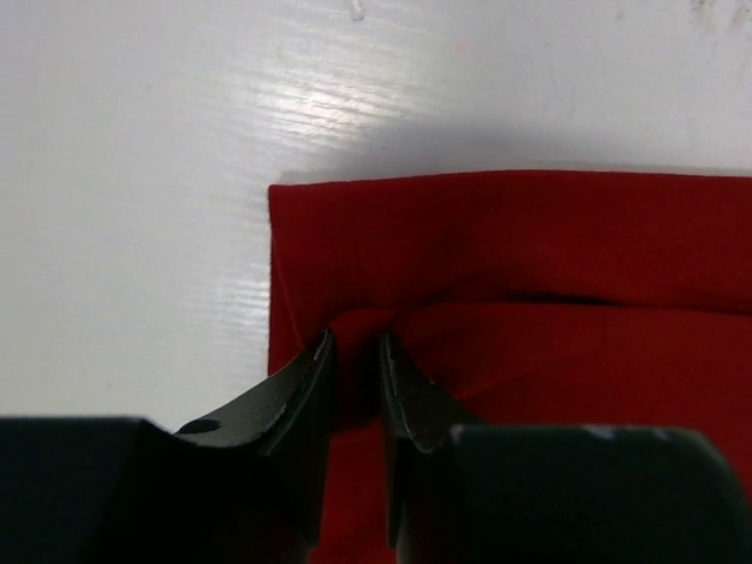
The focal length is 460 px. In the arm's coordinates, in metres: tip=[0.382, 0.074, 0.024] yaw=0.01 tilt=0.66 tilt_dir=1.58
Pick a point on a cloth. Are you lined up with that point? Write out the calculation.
Cloth: pixel (555, 296)
Where the gripper would land if lowered straight down: (356, 338)
Error right in the image: about 0.066 m
Error up in the image: about 0.013 m
Image right, in the arm's axes = (cos(yaw), sin(yaw)) = (cos(0.01), sin(0.01)) = (1.000, 0.010)
Image up, in the arm's axes = (-sin(yaw), cos(yaw)) = (-0.010, 1.000)
Move = error right * image right + error up * image up = 0.066 * (1.000, 0.010) + 0.013 * (-0.010, 1.000) = (0.066, 0.014) m
Target = tip + move = (0.382, 0.074) + (0.066, 0.014) = (0.448, 0.088) m
Distance to move = sqrt(0.066^2 + 0.014^2) = 0.067 m
Lined up (within 0.02 m)? 0.067 >= 0.02, so no
